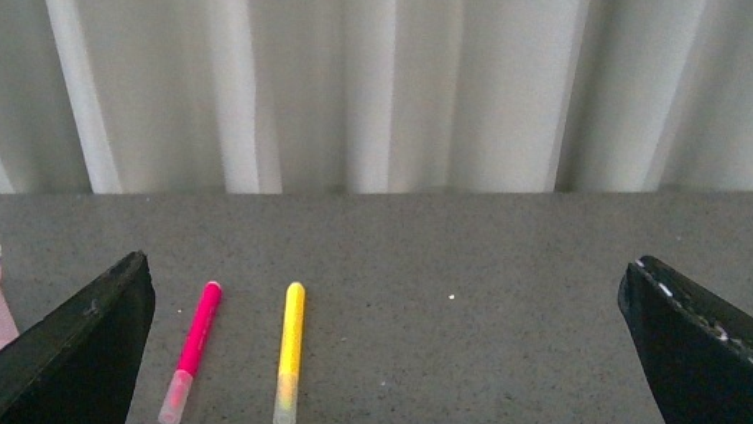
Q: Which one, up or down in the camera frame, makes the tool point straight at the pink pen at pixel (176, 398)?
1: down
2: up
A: 1
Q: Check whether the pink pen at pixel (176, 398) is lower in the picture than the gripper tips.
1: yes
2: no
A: 1
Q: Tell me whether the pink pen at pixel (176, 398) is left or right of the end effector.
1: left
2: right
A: 1
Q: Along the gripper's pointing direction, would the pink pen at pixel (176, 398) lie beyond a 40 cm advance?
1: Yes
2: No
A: 2
